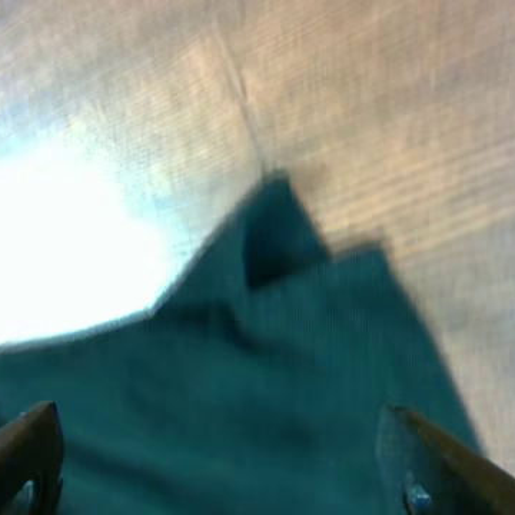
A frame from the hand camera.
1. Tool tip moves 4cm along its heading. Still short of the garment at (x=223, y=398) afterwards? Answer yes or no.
Yes.
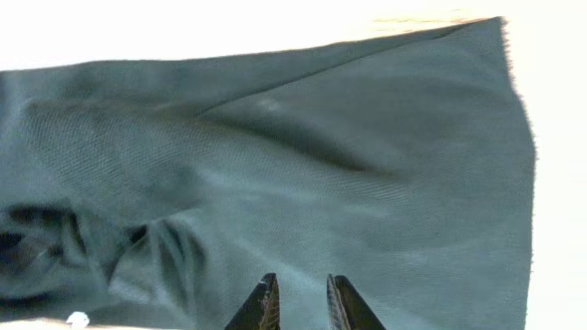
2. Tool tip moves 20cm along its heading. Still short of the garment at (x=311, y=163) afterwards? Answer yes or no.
No.
